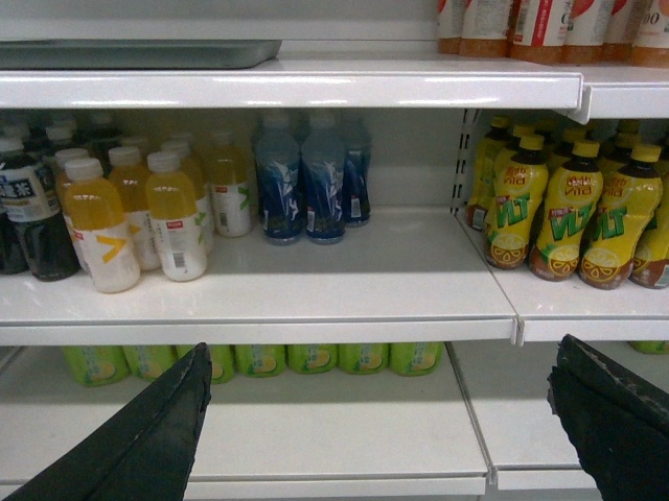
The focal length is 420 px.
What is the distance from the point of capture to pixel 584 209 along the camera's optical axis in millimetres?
565

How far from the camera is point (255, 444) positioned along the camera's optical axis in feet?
2.239

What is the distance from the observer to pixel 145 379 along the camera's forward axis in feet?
2.553

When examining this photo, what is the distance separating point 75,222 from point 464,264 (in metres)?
0.560

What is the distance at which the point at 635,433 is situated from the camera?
0.247 ft

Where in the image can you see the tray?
(136,53)

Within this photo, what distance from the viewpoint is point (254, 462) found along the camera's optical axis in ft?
2.145

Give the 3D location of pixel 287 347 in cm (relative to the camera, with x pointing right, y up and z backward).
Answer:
(-10.1, -16.7, -78.1)

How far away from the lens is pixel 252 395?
0.766 metres

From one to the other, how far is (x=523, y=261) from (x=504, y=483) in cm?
34.6

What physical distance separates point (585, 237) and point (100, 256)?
68.2cm

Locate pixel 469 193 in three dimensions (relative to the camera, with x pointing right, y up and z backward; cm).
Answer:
(25.3, 12.8, -83.3)

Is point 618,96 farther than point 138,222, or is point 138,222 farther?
point 138,222

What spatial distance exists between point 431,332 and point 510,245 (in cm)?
19.7

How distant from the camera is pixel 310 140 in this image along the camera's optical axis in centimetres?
66.0

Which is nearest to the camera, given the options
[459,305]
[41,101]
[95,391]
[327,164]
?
[41,101]

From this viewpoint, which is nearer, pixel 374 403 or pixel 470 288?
pixel 470 288

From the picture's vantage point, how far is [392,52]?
652 millimetres
